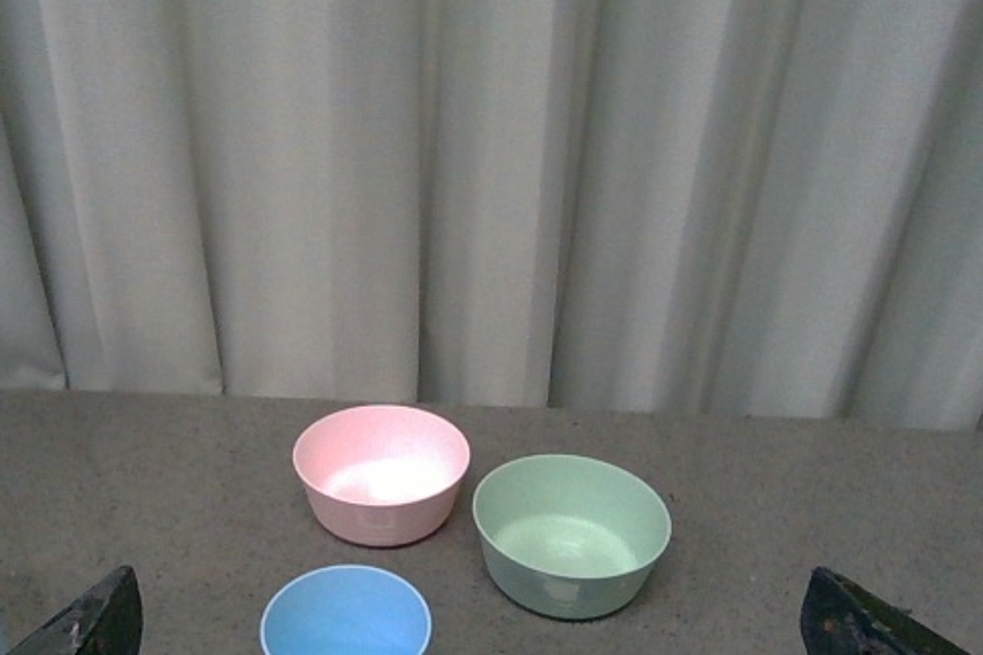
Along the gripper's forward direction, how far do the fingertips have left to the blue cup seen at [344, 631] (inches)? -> 8.8 inches.
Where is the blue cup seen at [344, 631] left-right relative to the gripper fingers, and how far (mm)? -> Best guess: 32 millimetres to the left.
